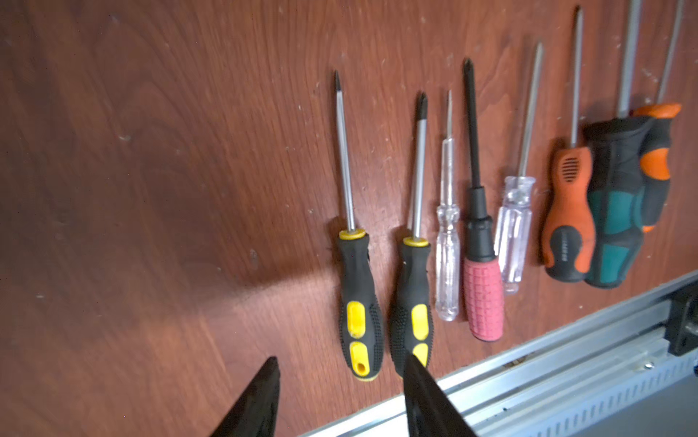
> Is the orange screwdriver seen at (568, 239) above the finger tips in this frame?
Yes.
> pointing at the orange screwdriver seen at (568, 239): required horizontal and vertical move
0.146m right and 0.006m up, roughly.
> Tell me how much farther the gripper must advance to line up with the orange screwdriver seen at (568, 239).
Around 0.075m forward.
